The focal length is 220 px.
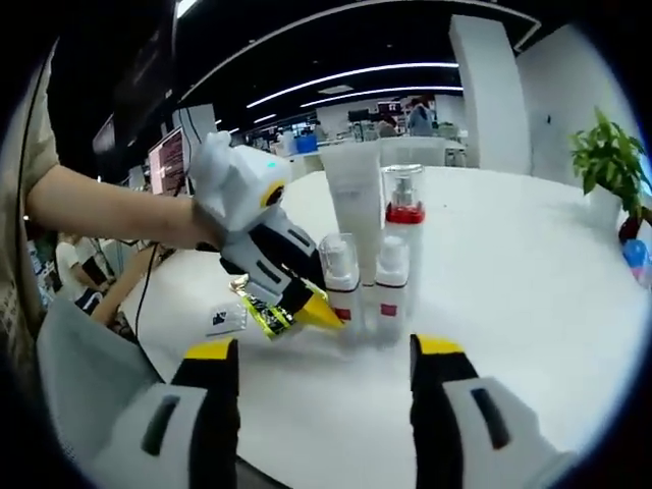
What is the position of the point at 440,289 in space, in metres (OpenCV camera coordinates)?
(0.161, 0.063, 0.259)

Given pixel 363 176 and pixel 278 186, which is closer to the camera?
pixel 278 186

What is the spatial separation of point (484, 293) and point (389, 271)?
0.180m

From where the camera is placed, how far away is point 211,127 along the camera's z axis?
12.900ft

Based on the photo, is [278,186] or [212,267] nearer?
[278,186]

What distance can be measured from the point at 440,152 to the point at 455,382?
4.018 feet

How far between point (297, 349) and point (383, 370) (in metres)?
0.098

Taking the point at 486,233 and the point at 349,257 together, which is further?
the point at 486,233

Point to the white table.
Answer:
[530, 295]

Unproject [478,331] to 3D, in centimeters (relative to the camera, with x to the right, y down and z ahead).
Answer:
(17.7, 10.0, 18.3)

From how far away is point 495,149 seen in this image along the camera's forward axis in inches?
67.62

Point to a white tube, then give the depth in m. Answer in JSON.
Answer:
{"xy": [356, 209], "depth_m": 0.214}

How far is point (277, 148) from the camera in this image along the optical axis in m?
2.988

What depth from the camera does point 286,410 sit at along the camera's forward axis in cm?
15.7

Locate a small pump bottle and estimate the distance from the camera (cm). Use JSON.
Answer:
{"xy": [390, 295], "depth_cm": 17.6}

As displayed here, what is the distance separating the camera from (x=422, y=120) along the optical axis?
3269 millimetres

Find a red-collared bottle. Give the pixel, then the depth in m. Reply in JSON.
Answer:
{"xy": [404, 230], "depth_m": 0.188}

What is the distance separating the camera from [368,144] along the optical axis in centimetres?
18.0

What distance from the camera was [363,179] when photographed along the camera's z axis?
0.197m

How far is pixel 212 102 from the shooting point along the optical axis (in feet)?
12.565

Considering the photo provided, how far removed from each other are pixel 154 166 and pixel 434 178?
3.696ft
